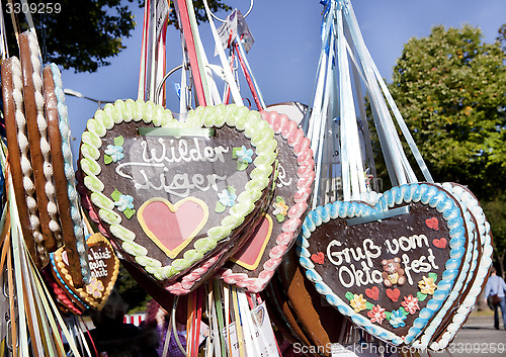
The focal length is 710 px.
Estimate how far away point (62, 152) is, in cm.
67.3
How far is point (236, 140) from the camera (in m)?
0.79
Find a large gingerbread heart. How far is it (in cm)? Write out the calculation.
Pixel: (176, 181)
Opposite edges: (87, 189), (271, 171)
Apparent span = √((271 − 87)² + (189 − 171)²) = 185 px
Actual span ≈ 20.0 cm
Depth = focal length × actual span ÷ apparent span = 710 × 20.0 ÷ 185 = 76.8 cm
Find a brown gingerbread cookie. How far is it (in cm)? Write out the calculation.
Pixel: (60, 177)
Opposite edges: (46, 68), (76, 286)
Apparent span = √((76 − 46)² + (286 − 68)²) = 220 px
Actual span ≈ 20.9 cm
Depth = focal length × actual span ÷ apparent span = 710 × 20.9 ÷ 220 = 67.4 cm
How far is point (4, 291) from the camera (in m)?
0.74
